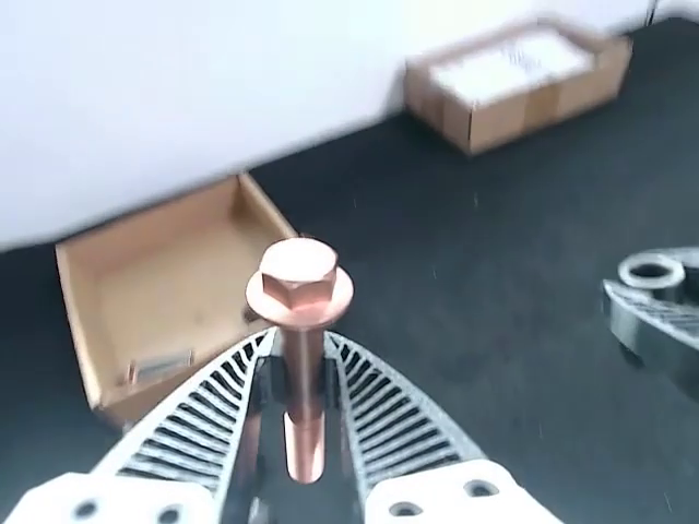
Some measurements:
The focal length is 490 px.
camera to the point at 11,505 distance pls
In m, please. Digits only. 0.274
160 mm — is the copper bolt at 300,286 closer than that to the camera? yes
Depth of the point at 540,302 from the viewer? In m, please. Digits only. 0.335
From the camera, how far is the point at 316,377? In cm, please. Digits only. 10.9
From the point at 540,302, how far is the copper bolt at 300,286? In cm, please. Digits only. 28.0
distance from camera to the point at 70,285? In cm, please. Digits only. 34.0
